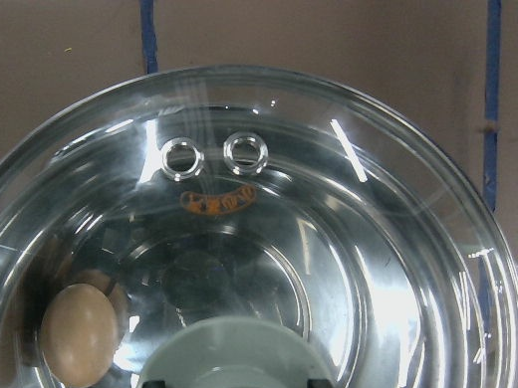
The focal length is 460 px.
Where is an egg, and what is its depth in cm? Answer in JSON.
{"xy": [78, 330], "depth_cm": 25.3}
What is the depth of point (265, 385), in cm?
13.6
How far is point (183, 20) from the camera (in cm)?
30.6
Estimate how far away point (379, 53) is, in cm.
31.8
